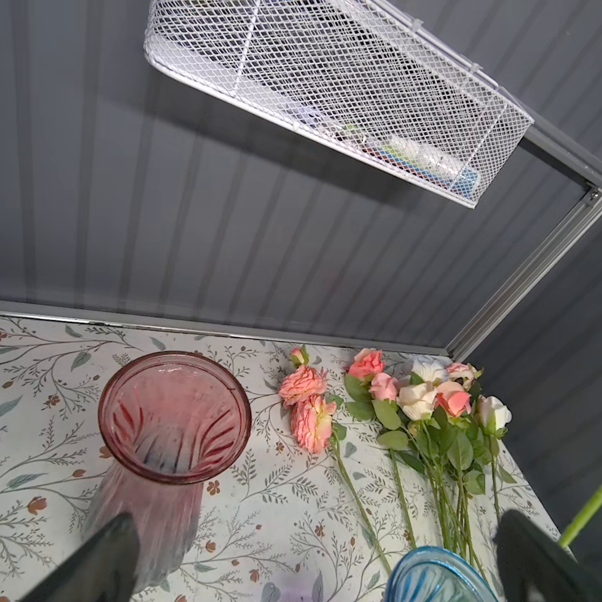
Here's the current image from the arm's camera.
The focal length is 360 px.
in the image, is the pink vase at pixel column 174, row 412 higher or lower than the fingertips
Higher
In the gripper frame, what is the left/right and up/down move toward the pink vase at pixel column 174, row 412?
10.8 cm left and 9.7 cm down
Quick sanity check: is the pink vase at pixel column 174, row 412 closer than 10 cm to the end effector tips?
No
